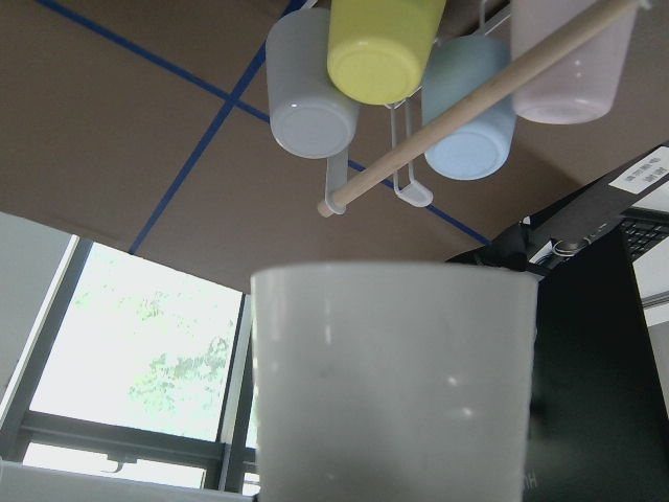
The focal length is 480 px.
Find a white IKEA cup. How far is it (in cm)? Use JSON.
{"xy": [393, 366], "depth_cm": 9.2}
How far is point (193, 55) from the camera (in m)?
0.46
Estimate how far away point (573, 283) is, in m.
0.65
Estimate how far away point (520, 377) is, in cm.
10.4
